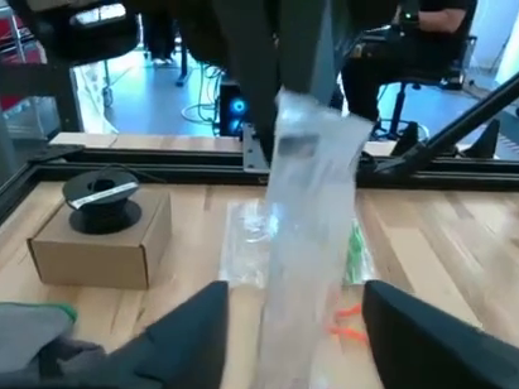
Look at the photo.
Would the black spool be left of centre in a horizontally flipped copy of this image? no
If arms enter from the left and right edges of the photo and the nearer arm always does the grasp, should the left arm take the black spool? yes
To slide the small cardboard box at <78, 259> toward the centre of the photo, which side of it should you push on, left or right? left
